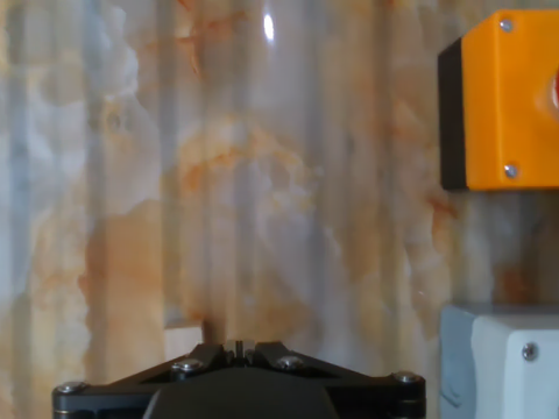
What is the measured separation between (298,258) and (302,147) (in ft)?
0.202

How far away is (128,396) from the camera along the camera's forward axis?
10.8 centimetres

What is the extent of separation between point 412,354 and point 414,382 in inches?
7.42

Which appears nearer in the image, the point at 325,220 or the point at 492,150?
the point at 492,150

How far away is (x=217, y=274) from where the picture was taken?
0.286 meters

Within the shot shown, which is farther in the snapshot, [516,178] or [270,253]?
[270,253]

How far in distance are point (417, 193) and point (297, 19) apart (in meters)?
0.117

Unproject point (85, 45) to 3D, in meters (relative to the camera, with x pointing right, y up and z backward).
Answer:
(-0.105, 0.089, -0.280)

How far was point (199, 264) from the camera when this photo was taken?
0.934 ft

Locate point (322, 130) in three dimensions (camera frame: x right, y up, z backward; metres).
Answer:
(0.023, 0.043, -0.292)

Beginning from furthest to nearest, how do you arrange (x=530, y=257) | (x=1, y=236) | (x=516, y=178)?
(x=530, y=257), (x=1, y=236), (x=516, y=178)

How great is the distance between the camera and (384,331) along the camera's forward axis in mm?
295

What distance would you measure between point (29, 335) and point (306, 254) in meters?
0.155

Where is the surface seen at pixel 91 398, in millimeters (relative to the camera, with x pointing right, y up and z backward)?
(-39, -39, -107)

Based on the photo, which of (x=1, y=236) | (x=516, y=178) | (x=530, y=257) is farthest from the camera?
(x=530, y=257)

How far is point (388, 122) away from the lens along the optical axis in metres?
0.296

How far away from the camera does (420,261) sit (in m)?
0.297

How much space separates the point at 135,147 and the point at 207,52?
0.065m

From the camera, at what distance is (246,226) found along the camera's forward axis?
0.943ft

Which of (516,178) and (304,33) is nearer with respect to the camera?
(516,178)

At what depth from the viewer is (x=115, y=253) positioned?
280 mm

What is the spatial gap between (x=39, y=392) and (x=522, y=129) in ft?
0.889

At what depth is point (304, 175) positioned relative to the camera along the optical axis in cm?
29.1
